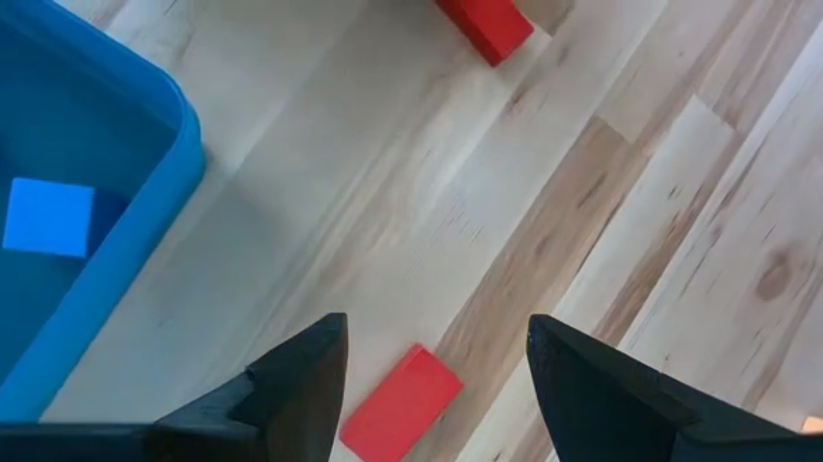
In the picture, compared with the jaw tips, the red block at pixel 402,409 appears lower.
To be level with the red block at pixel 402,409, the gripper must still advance 87mm.
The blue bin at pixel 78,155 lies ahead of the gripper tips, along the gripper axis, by 118mm.
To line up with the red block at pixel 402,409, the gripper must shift left.
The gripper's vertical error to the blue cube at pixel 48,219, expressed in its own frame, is 8mm up.
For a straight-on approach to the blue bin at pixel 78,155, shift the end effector 163mm left and 28mm up.
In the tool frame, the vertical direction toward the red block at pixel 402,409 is down.
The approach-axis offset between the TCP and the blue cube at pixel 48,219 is 79mm.
